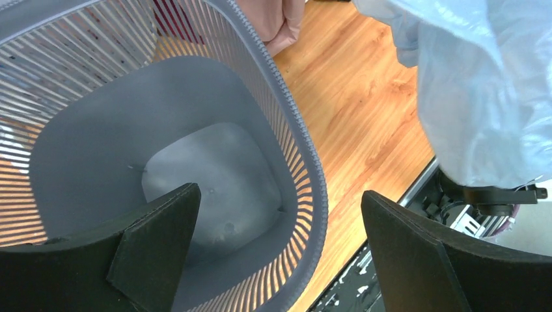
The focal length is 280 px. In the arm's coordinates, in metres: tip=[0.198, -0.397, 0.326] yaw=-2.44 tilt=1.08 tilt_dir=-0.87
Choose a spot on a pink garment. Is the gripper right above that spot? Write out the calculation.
Pink garment: at (275, 15)
Going straight down, the gripper lands at: (280, 210)
Error right in the picture ~ -0.013 m
Error up in the picture ~ 0.257 m
Picture right, in the arm's axes = (cos(yaw), sin(yaw)) = (cos(-2.44), sin(-2.44)) = (-0.764, -0.645)
Picture up, in the arm's axes = (-sin(yaw), cos(yaw)) = (0.645, -0.764)
Move = error right * picture right + error up * picture up = -0.013 * (-0.764, -0.645) + 0.257 * (0.645, -0.764) = (0.176, -0.188) m
Target = tip + move = (0.198, -0.397) + (0.176, -0.188) = (0.374, -0.585) m
Length of the move = sqrt(0.176**2 + (-0.188)**2) = 0.258 m
Lined up (within 0.02 m)? 0.258 >= 0.02, so no
